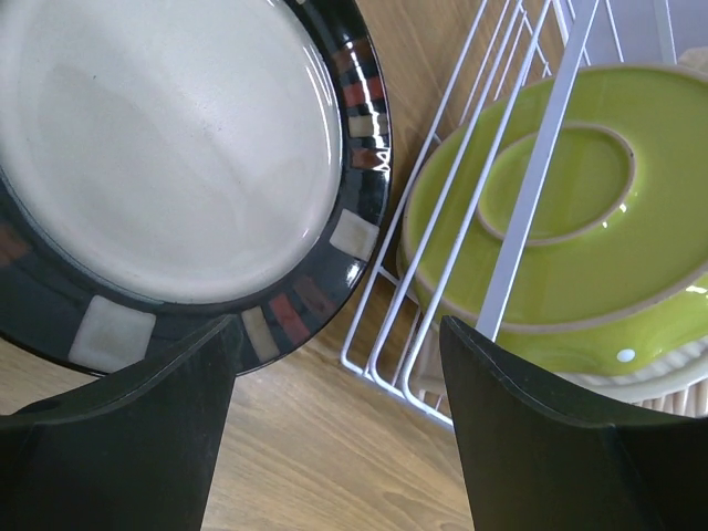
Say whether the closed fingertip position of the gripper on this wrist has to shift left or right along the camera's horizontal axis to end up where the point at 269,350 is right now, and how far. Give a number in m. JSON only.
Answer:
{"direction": "left", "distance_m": 0.036}

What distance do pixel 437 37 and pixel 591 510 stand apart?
1.146ft

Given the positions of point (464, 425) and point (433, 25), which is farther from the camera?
point (433, 25)

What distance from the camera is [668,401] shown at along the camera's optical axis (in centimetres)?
18.4

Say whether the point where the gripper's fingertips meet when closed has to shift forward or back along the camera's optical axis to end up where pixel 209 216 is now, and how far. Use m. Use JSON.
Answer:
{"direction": "forward", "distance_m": 0.051}

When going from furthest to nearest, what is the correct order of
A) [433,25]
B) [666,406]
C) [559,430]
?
1. [433,25]
2. [666,406]
3. [559,430]

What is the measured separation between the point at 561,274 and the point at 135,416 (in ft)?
0.588

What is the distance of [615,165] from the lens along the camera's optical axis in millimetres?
208

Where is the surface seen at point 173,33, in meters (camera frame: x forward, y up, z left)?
(0.183, 0.101, 0.078)

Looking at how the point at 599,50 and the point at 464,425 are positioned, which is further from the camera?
the point at 599,50

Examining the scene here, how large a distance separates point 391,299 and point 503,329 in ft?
0.360

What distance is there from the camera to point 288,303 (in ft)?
0.733

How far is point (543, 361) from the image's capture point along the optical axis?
192 mm

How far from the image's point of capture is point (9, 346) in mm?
159

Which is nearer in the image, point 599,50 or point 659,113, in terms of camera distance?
point 659,113

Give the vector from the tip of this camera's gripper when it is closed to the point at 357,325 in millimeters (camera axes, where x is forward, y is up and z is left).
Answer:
(132, -17, -7)

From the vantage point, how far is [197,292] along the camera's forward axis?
195 mm

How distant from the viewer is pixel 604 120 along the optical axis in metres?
0.224

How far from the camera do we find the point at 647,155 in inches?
7.95

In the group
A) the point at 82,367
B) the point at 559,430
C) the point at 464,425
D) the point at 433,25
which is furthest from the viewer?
the point at 433,25

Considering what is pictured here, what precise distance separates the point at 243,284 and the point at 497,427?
5.94 inches

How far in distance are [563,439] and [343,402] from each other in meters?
0.234

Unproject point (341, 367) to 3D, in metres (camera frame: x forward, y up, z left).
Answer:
(0.281, -0.063, 0.010)

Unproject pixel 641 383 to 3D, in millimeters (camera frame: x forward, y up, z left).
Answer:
(179, -47, -119)

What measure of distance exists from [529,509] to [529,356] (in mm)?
129

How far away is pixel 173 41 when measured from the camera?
0.183 meters

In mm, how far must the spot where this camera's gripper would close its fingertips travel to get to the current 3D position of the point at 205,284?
82
